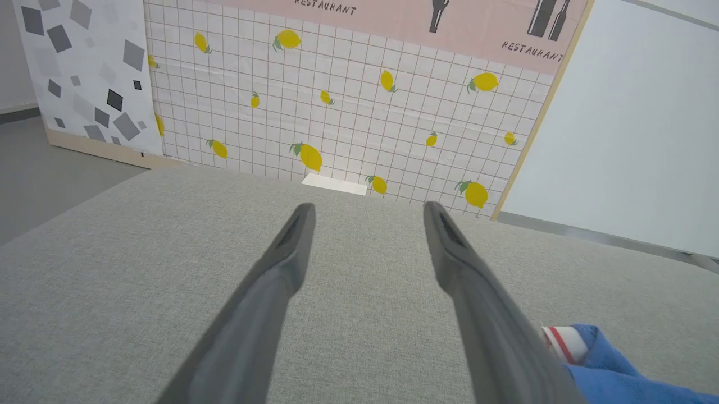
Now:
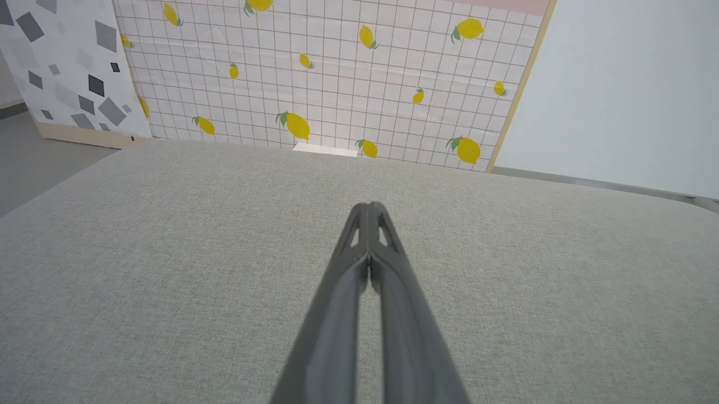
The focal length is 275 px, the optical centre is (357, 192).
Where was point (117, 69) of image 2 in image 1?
[138, 87]
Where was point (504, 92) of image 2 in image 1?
[514, 142]
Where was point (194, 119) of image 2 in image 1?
[208, 141]
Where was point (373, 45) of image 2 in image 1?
[392, 88]
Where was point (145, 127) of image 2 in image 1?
[157, 145]
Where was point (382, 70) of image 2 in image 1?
[399, 112]
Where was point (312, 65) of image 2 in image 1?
[332, 102]
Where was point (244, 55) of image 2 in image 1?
[267, 86]
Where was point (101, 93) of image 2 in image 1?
[118, 108]
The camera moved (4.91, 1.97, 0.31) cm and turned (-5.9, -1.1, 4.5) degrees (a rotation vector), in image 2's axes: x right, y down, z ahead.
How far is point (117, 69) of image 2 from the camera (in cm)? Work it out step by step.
Match in image 1: (138, 87)
Lens distortion: too large to triangulate
Depth by eye ≈ 91.1 cm
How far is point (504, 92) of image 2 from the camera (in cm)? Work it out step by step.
Match in image 1: (514, 142)
Lens distortion: small
Without the rotation = (514, 142) rotated by (5.9, 1.1, -4.5) degrees = (520, 98)
Disparity in x = 520 - 504 = 16 px
Pixels from centre = 520 - 357 = 163 px
Depth = (focal length × move right - pixels from centre × move ahead) / disparity = (275 × 4.91 - 163 × 0.31) / 16 = (1350.25 - 50.53) / 16 = 1299.72 / 16 = 81.2 cm
